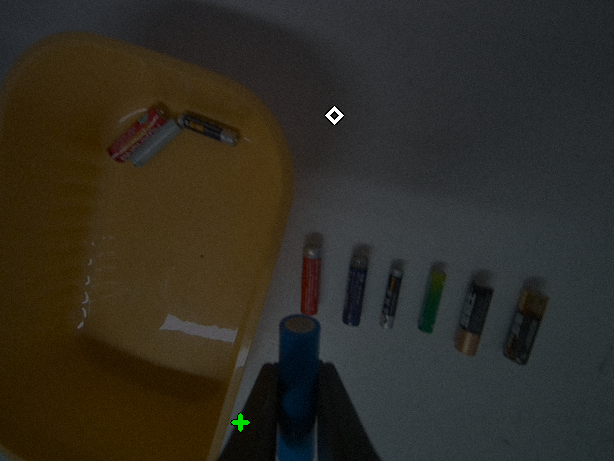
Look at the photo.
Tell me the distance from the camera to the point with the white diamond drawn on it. I'd say 18.4 centimetres.
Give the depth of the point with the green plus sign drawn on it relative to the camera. Roughly 6.7 centimetres.
